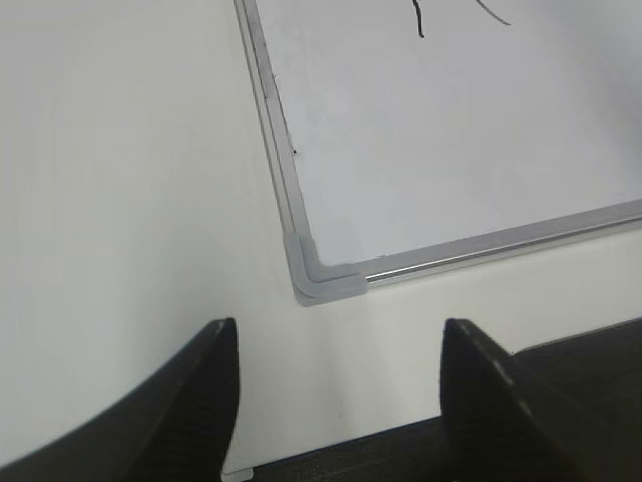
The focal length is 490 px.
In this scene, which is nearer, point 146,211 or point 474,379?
point 474,379

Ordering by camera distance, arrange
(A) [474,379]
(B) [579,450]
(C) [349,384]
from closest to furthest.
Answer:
(B) [579,450], (A) [474,379], (C) [349,384]

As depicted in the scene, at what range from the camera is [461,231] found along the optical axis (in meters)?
0.347

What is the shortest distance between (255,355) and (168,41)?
28.6 cm

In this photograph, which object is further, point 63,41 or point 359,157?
point 63,41

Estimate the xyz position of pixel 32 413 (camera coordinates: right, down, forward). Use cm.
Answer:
(-17.9, 11.7, 30.9)

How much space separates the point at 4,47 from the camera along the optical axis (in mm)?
440

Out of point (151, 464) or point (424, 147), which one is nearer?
point (151, 464)

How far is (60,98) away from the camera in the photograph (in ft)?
1.356

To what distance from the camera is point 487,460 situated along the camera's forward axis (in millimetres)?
90

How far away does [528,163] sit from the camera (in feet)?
1.206

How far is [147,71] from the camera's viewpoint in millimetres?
422

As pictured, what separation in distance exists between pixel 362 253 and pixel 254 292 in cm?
7.9

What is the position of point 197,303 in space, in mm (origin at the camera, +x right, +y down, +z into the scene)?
(-84, 54, 334)

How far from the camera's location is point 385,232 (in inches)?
13.73

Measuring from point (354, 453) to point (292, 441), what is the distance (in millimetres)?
37

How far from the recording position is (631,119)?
0.381 meters

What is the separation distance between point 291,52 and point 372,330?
0.245 metres

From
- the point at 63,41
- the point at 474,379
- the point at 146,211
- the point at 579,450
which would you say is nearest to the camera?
the point at 579,450

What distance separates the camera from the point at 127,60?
42.9cm

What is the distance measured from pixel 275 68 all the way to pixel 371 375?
0.258 meters

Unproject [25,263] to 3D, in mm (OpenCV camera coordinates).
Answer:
(-209, 28, 352)

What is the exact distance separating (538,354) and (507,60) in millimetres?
238
